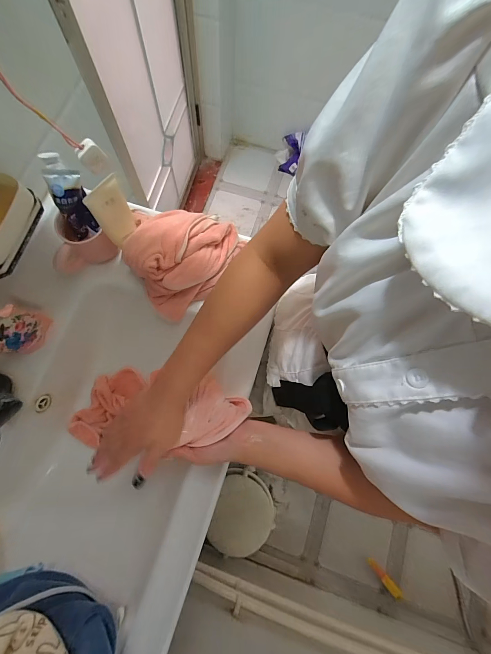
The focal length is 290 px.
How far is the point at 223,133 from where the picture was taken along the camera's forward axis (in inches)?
53.12

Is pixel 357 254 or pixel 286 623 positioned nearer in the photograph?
pixel 357 254

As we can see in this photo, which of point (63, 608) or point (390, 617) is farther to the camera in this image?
point (390, 617)

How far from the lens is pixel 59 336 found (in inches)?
20.47

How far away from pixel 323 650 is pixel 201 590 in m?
0.32

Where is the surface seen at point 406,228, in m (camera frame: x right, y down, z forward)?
(0.080, -0.050, 0.159)

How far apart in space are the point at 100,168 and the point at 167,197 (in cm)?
83.6

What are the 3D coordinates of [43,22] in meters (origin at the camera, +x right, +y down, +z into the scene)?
(-0.312, -0.467, 0.427)

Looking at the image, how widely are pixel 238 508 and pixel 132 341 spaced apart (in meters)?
0.74

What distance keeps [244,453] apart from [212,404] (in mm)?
74

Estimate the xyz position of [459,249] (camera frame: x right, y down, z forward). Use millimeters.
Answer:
(100, -37, 151)

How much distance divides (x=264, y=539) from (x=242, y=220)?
126.4 centimetres

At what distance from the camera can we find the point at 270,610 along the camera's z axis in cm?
77.5

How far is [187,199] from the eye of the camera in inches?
53.62

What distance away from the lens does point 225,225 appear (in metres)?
0.49

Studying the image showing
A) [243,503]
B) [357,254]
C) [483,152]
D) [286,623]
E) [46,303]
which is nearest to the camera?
[483,152]

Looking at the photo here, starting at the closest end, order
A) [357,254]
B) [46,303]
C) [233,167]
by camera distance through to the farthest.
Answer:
[357,254], [46,303], [233,167]

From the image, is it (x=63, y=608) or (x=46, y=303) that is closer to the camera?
(x=63, y=608)

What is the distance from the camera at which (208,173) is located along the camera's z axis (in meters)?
1.40

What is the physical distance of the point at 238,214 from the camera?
4.581ft

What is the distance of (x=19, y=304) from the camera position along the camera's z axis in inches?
18.88

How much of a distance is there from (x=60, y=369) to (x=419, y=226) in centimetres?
59.8

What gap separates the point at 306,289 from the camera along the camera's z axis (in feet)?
1.51
